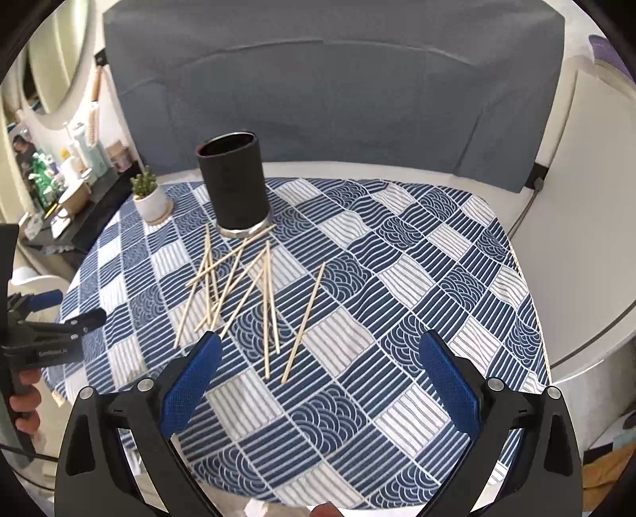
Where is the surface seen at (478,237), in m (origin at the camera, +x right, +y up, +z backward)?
(0.332, 0.057, -0.424)

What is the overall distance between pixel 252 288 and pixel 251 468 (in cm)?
25.5

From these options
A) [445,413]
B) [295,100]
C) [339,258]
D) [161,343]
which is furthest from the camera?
[295,100]

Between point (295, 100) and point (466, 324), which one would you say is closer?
point (466, 324)

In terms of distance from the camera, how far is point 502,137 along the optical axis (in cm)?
42.6

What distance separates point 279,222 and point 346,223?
12.3 centimetres

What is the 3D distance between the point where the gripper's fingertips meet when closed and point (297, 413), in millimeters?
186

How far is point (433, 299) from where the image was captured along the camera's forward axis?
1.118 feet

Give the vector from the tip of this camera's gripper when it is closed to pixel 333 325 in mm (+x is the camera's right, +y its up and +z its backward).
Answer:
(21, -46, -193)

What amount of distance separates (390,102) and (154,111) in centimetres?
60.2

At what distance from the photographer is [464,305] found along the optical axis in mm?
332

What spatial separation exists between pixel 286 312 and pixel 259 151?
10.03 inches

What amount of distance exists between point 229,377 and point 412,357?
239mm

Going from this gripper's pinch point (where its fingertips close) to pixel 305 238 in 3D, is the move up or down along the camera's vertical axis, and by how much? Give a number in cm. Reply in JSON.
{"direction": "up", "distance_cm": 8.3}

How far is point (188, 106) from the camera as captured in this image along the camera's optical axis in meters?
0.456

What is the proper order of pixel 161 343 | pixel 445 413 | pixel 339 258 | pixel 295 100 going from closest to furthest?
pixel 445 413, pixel 161 343, pixel 339 258, pixel 295 100

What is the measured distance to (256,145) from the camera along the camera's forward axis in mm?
340

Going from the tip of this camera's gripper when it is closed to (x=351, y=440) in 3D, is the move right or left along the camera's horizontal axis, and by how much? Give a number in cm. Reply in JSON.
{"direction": "right", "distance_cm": 3.8}

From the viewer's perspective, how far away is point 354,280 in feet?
1.204

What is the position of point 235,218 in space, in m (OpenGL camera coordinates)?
(-0.142, 0.080, -0.404)

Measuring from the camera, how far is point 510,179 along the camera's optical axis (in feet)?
1.675

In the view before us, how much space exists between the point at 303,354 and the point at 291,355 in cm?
1.5

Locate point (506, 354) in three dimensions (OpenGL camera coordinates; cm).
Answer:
(29.0, -13.7, -27.2)

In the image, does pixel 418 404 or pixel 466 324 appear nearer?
pixel 418 404

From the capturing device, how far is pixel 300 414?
0.249 meters

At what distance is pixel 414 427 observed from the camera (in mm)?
230
